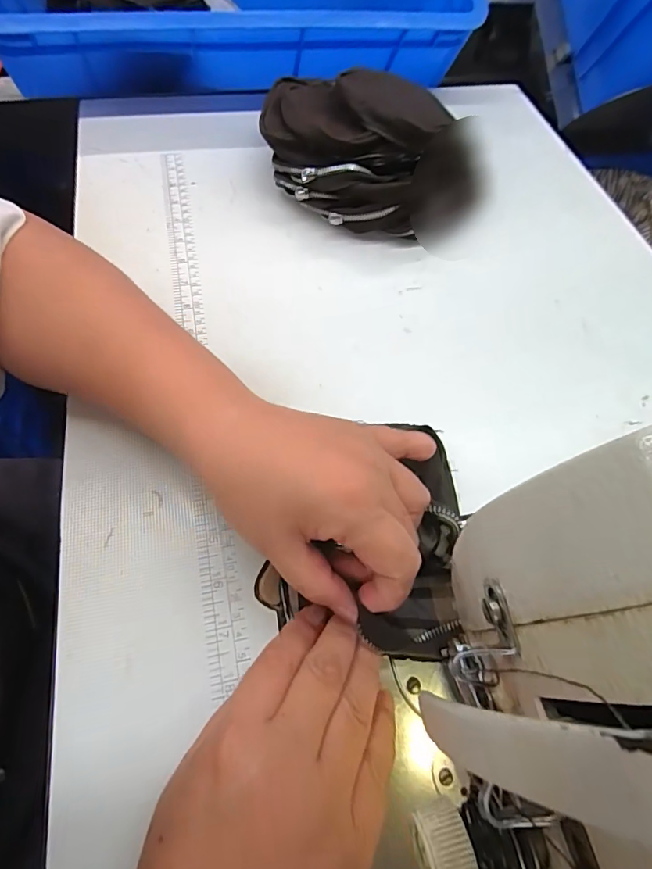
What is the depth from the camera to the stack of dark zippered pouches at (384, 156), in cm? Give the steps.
Edges: (271, 156), (477, 156)
Actual size across the line of sight: about 19.2 cm
Apparent size = 477 - 271 = 206 px
Focal length: about 460 px
Depth = focal length * actual size / apparent size = 460 * 19.2 / 206 = 42.9 cm
